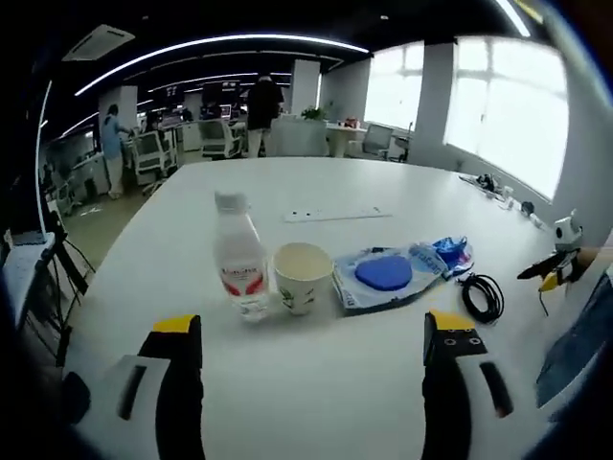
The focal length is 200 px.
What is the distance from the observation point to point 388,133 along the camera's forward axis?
264.5 centimetres

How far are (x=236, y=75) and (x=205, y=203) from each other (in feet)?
19.489

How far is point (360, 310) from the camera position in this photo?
26.9 centimetres

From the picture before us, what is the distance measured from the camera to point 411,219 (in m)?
0.513

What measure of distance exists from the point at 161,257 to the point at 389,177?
0.859 m

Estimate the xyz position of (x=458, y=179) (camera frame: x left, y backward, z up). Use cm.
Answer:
(-96.4, -106.6, 32.0)

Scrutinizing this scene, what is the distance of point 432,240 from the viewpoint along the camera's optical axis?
437 mm

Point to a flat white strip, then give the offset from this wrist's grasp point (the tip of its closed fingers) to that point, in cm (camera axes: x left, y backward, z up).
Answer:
(335, 214), offset (-5.8, -37.6, 8.4)

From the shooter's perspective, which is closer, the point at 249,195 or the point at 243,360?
the point at 243,360

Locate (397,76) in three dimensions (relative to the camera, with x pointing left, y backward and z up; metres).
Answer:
(-1.558, -2.703, 2.788)

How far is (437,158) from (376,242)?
272.0 cm

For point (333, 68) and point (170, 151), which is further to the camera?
point (333, 68)

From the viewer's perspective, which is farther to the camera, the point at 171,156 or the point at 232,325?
the point at 171,156

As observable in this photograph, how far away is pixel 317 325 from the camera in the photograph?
24.6 cm

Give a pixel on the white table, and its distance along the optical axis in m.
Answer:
(364,182), 0.727 m

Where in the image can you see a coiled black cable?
(482, 296)

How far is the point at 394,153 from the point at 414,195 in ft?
8.484

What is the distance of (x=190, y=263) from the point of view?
0.314 m

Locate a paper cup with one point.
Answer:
(303,276)

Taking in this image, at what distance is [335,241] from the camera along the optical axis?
40.5cm

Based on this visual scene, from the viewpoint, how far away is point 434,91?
2.053 metres

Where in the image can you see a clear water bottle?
(240,257)
